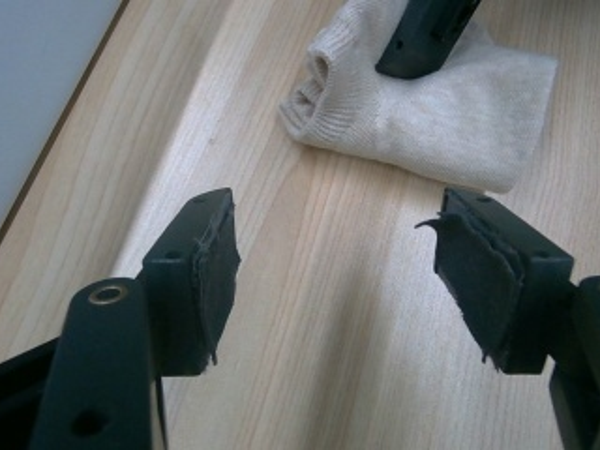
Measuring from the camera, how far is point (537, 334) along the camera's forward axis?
0.068 m

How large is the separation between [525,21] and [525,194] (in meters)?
0.082

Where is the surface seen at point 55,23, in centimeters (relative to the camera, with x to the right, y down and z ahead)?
(-8.6, -7.1, 14.4)

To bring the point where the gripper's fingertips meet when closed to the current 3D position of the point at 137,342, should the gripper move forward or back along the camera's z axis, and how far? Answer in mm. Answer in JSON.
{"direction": "back", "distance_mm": 50}

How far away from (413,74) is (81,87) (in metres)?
0.134

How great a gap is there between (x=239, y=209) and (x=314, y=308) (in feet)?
0.150

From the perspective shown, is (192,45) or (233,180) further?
(192,45)

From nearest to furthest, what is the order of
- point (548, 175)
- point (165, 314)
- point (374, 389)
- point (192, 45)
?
point (165, 314), point (374, 389), point (548, 175), point (192, 45)

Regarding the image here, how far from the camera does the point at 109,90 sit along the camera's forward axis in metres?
0.169

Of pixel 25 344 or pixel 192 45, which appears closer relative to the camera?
pixel 25 344

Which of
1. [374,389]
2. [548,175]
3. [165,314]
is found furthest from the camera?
[548,175]

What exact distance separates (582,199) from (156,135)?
16.5 cm

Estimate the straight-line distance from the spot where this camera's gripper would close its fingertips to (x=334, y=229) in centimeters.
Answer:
3.6

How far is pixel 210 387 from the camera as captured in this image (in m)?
0.133

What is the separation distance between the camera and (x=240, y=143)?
0.160m

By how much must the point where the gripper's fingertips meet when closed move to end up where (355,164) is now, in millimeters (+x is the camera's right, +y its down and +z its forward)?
(9, -25, 44)

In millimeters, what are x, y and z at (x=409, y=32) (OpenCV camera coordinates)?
(40, -70, 147)

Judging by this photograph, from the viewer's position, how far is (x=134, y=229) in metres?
0.150

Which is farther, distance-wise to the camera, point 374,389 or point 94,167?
point 94,167

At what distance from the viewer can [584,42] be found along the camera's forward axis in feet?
0.558

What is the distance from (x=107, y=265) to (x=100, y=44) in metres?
0.095

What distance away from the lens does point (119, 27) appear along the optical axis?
0.588 feet

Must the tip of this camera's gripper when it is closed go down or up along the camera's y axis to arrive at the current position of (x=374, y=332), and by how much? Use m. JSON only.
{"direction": "down", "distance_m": 0.034}

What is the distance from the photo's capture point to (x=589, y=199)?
0.149m

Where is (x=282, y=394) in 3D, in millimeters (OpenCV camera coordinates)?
(-6, 55, 131)

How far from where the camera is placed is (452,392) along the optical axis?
130 mm
